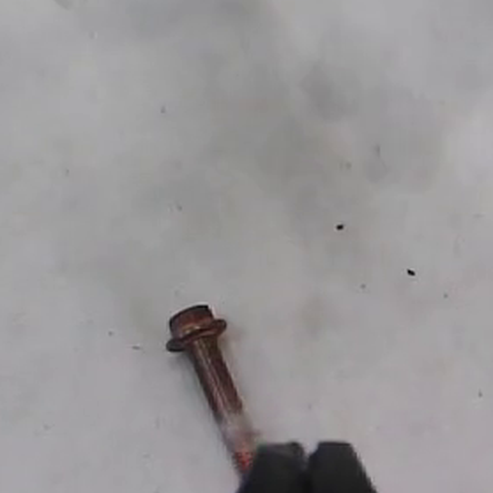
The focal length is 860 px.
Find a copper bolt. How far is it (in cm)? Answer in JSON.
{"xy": [195, 331], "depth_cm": 26.9}
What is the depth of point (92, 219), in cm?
29.9
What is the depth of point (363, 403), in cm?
27.9
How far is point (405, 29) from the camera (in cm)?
33.8
